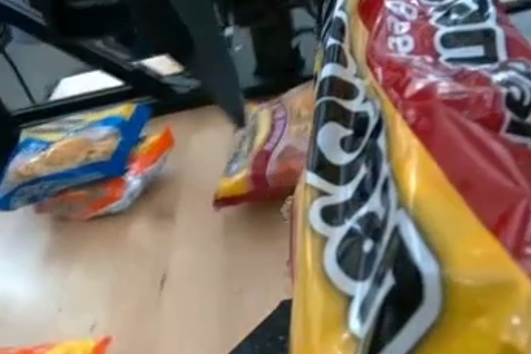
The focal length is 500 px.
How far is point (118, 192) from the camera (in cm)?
46.8
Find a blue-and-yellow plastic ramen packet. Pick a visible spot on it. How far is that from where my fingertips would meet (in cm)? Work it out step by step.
Where the fingertips would meet: pixel (363, 328), depth ≈ 10.9 cm
Blue-and-yellow plastic ramen packet: pixel (74, 149), depth ≈ 45.8 cm
Ahead = object depth - fingertip depth = 45.8 - 10.9 = 34.9 cm
Right of the fingertips ≈ -23.0 cm
Down from the fingertips ≈ -10.4 cm
Distance = √(ahead² + right² + down²) = √(34.9² + (-23.0)² + (-10.4)²) = 43.1 cm
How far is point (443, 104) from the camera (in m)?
0.073
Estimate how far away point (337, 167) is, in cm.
8.1
